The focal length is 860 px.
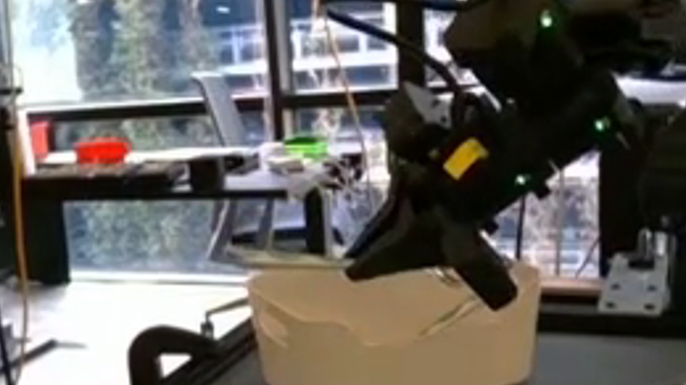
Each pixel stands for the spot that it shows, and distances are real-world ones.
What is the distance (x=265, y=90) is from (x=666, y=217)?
9.671ft

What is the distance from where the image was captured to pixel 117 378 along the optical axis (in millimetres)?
2872

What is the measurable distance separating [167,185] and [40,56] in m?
1.81

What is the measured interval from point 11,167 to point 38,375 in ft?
2.98

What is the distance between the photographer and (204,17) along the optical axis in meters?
3.56

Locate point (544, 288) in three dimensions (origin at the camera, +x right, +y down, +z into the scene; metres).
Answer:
(0.185, 0.090, 0.796)

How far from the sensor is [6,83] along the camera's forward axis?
2385 mm

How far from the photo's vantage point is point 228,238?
323.4 centimetres

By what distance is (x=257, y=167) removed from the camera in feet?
7.94

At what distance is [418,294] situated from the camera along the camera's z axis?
667 mm

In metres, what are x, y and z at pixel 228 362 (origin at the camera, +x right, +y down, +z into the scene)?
(-0.094, 0.139, 0.681)

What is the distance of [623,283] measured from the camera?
0.77 m

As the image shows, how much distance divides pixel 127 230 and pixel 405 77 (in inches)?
104.52

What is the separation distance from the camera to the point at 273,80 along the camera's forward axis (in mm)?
3537

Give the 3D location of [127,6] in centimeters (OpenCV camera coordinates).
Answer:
(-91.2, -77.5, 363.3)

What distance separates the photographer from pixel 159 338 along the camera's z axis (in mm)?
688

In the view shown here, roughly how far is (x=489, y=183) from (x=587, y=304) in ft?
0.86
